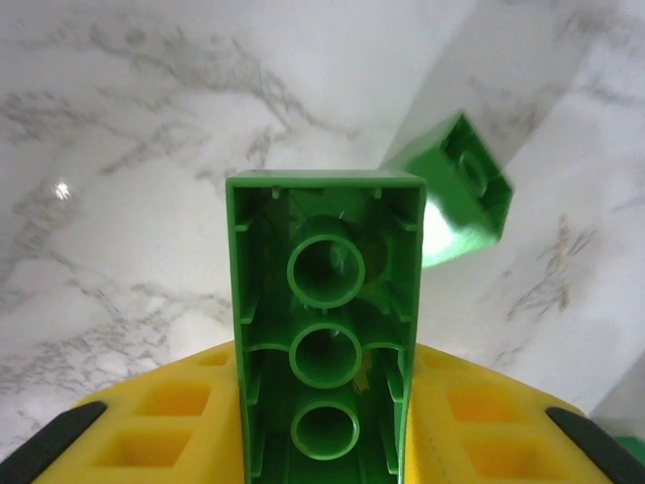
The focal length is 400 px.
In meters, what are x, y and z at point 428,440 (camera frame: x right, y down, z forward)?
(0.017, 0.032, 0.062)

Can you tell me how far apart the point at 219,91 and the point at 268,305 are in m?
0.073

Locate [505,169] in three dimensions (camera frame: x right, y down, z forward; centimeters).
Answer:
(6.3, -2.4, 13.5)

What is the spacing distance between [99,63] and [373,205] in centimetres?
9.6

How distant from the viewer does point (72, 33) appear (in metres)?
0.113

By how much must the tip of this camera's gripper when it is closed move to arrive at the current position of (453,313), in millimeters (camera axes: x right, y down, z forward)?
(46, -4, 44)

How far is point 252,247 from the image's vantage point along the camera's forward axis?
75 millimetres

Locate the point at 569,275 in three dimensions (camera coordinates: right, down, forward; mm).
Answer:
(91, 13, 143)

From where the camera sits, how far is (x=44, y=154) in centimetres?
11.6

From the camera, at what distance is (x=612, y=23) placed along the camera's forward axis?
0.133 metres

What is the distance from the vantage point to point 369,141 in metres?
0.128

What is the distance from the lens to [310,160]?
0.126 m

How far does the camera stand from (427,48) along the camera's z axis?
4.98 inches

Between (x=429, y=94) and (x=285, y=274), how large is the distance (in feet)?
0.275

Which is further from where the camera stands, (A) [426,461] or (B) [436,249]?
(B) [436,249]

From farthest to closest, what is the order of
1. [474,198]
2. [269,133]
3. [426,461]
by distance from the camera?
[269,133] > [474,198] > [426,461]

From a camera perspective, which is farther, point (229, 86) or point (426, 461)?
point (229, 86)

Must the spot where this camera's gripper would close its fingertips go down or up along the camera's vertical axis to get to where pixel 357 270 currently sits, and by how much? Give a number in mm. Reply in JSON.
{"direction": "up", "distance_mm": 24}

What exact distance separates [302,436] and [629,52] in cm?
16.2

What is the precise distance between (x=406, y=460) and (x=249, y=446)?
31mm

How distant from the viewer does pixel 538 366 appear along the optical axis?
0.147 meters

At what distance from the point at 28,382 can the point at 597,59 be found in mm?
216

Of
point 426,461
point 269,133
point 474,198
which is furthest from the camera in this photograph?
point 269,133

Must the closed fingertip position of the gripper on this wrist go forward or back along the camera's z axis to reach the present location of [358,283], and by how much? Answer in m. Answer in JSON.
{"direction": "back", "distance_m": 0.027}

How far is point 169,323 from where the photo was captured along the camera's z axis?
127 millimetres

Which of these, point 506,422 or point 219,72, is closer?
point 506,422

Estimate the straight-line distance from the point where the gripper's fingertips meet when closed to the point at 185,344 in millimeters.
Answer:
57
